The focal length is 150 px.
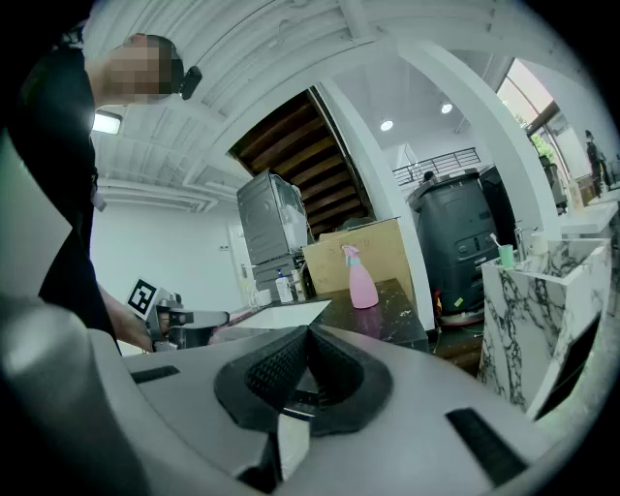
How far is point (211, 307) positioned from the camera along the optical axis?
2.084 metres

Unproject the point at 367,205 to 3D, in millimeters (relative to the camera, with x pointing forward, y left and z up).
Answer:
(2452, -1019, 808)

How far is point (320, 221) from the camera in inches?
106.46

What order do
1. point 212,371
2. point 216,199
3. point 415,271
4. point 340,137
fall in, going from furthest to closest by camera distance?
1. point 216,199
2. point 340,137
3. point 415,271
4. point 212,371

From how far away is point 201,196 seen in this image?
202.2cm

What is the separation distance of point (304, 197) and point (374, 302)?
2.155 m

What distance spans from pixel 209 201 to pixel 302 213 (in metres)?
1.911

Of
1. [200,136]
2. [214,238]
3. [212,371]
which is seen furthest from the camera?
[214,238]

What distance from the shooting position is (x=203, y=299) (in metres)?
2.012

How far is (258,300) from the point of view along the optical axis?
0.866 metres

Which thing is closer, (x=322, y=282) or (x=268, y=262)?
(x=322, y=282)

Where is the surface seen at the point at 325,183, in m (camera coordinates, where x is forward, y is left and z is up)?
(2.131, -0.225, 1.041)

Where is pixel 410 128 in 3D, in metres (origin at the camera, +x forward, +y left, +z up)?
(2.969, -2.857, 3.520)

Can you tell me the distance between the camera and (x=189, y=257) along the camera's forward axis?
1995 mm

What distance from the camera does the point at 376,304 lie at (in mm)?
420

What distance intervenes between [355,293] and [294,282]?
388 millimetres

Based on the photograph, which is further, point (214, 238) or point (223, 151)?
point (214, 238)

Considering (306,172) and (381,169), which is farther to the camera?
(306,172)

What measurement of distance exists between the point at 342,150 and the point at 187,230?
2.726 meters

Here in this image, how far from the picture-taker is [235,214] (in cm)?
301.2

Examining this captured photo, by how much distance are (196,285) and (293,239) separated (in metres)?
1.954

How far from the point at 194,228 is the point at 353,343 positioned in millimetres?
2987

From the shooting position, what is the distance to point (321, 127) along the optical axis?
145.2 centimetres
